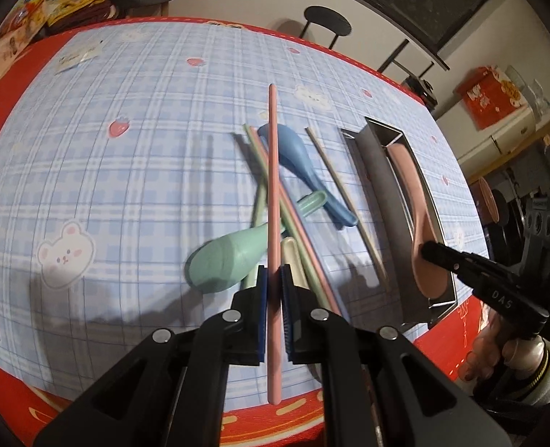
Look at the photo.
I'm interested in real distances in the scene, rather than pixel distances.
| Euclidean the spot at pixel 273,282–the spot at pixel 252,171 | 133 mm. |
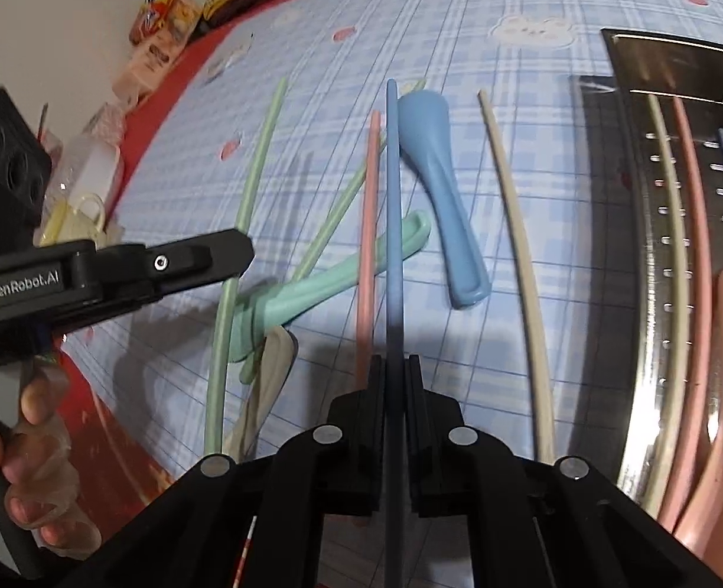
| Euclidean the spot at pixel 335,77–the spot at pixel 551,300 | 252 mm. |
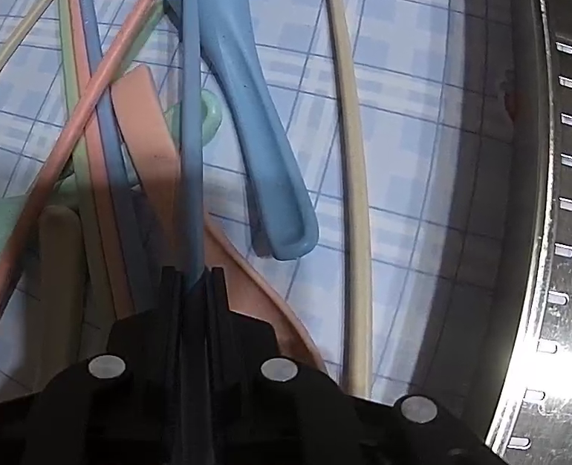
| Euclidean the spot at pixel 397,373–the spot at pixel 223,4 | 140 mm. |
